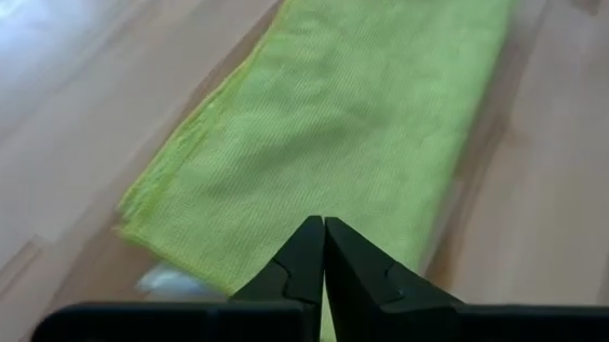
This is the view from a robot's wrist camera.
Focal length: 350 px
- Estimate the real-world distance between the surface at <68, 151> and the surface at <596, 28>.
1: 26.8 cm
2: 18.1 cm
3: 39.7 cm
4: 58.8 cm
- 3
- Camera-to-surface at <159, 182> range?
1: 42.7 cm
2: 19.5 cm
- 2
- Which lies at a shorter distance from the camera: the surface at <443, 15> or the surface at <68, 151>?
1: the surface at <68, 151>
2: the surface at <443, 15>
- 1
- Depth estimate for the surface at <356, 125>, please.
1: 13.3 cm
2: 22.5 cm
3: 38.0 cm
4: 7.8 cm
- 2
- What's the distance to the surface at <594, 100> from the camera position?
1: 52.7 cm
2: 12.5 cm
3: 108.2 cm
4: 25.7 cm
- 4
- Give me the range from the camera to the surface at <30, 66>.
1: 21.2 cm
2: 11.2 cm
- 1
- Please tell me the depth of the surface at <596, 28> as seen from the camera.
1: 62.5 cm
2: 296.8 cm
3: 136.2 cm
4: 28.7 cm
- 4
